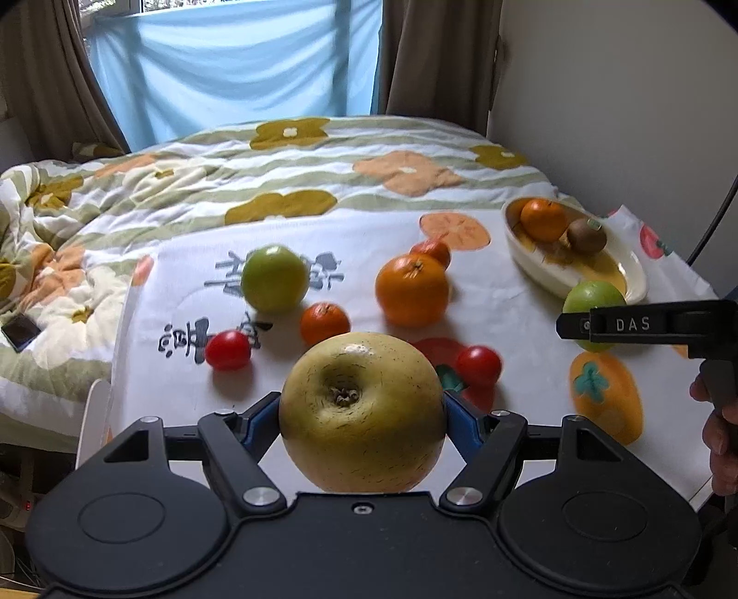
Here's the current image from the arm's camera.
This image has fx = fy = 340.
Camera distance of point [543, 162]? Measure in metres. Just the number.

1.106

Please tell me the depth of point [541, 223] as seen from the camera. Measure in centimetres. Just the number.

35.1

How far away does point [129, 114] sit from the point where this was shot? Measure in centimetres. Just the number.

108.2

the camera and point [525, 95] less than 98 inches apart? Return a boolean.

true

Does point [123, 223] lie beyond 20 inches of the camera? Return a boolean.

true

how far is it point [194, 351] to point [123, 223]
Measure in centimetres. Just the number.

72.4

